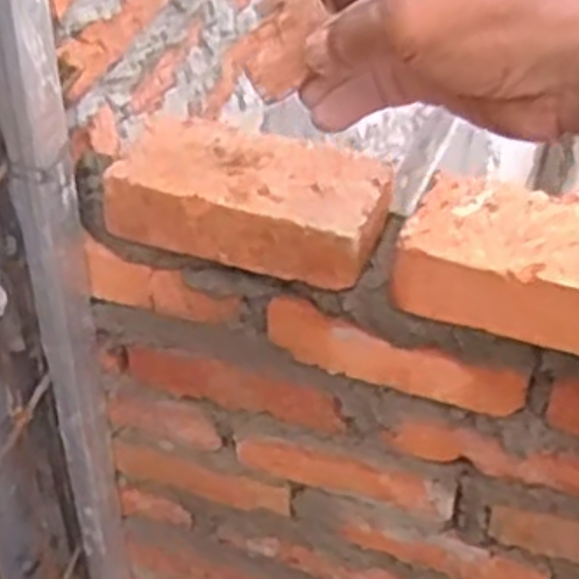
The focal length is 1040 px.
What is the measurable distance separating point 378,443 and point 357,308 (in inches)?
4.26

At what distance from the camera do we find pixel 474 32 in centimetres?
39.0

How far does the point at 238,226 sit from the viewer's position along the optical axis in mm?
587

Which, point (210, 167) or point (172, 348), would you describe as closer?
point (210, 167)

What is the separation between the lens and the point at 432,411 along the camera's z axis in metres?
0.618

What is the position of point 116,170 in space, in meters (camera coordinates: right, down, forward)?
(-0.100, -0.067, 0.605)

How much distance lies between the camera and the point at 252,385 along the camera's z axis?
0.663 metres

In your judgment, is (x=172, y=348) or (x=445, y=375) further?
(x=172, y=348)

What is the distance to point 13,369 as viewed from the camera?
2.625 feet

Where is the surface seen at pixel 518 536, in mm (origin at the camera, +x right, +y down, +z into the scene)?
(146, 157, 654)

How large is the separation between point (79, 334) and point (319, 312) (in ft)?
0.539

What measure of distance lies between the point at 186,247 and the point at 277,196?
0.207 feet

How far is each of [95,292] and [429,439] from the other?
0.228 meters

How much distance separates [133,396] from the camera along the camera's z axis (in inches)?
28.17

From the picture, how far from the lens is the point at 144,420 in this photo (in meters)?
0.727

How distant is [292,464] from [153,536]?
19.3 cm

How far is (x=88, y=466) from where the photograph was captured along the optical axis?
73.1 centimetres

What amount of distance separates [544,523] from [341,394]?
150 mm

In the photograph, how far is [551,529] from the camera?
64.4 cm

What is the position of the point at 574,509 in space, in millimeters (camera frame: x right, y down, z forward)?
(172, 134, 627)
